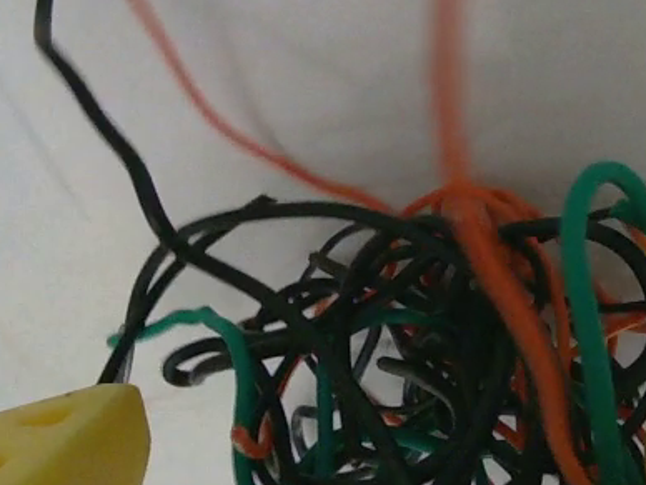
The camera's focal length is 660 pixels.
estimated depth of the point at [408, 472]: 10 centimeters
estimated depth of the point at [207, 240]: 15 centimeters
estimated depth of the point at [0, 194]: 17 centimeters
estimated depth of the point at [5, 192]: 17 centimeters
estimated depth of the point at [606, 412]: 8 centimeters
